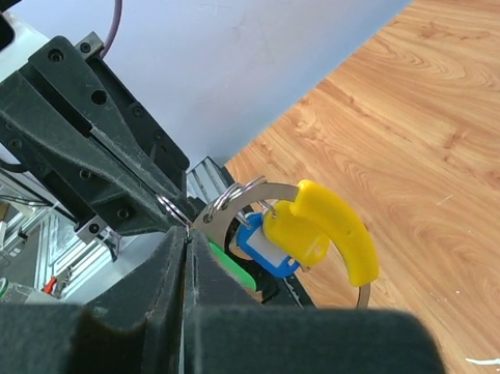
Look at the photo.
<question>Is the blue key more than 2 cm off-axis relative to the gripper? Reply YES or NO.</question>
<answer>YES</answer>
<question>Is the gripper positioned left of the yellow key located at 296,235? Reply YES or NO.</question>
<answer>YES</answer>
